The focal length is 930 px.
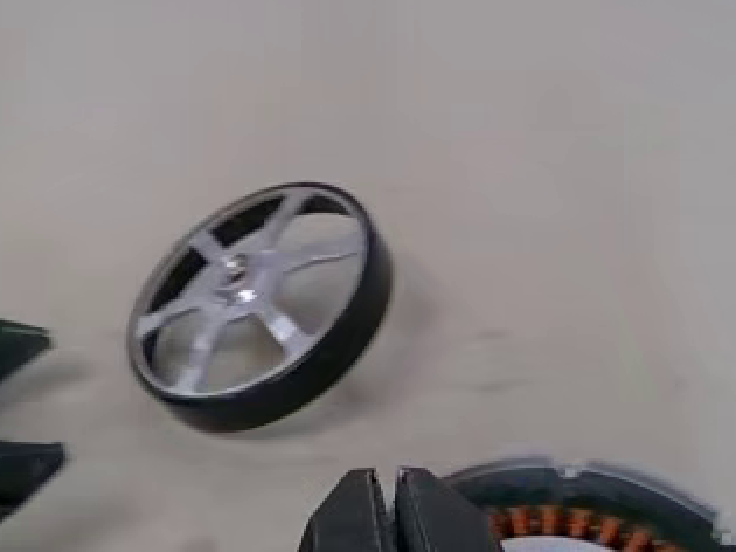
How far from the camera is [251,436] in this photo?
0.815 feet

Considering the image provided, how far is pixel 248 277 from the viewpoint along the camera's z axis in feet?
0.84

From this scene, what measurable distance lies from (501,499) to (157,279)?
0.14 metres

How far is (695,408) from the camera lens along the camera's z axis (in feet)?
0.75

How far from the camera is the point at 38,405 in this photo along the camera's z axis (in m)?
0.27

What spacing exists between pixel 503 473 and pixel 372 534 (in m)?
0.12

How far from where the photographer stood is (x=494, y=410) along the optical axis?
23.9 centimetres

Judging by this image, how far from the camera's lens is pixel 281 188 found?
28.7 cm

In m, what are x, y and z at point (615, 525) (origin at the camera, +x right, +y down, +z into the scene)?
(0.049, 0.050, 0.184)

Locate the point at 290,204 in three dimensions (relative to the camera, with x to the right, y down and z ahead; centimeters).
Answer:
(-2.3, -2.1, 27.7)

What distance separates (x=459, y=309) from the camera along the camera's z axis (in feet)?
0.89

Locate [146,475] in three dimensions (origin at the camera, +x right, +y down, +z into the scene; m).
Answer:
(-0.060, 0.054, 0.243)

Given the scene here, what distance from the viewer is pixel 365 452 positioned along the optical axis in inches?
9.29

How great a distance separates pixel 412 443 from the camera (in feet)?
0.77

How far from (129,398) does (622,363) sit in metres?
0.14
